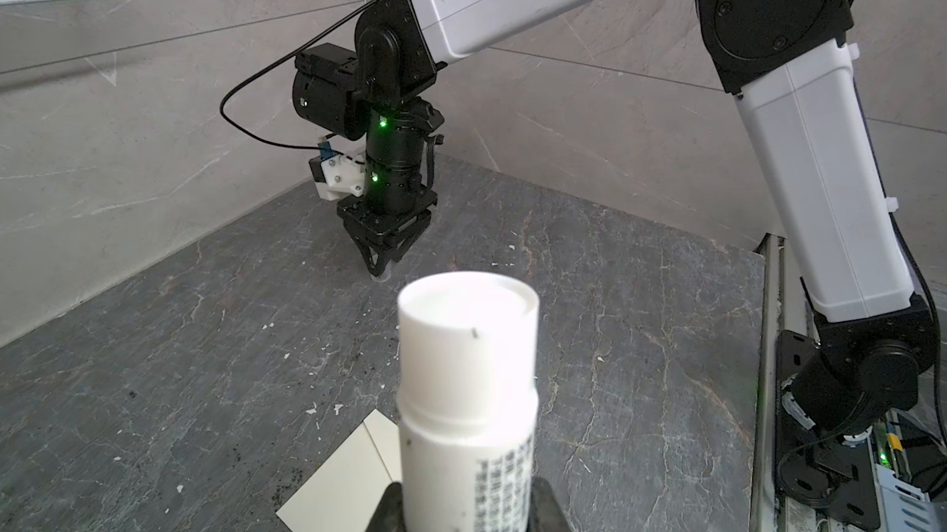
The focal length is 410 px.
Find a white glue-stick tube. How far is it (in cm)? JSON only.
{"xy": [466, 398], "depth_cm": 6.0}
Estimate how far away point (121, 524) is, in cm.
31.5
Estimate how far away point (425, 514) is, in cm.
6.9
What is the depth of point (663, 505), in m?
0.335
